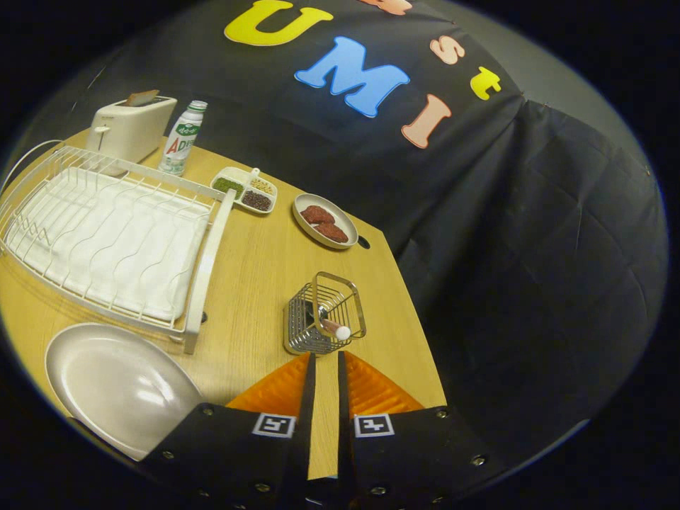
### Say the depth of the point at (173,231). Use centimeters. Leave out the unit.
26.6

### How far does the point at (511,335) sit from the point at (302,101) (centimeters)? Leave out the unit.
118.0

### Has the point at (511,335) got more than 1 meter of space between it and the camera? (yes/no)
No.

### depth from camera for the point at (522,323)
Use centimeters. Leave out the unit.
60.9

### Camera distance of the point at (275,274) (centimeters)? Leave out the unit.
36.7

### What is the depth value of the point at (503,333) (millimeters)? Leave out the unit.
657

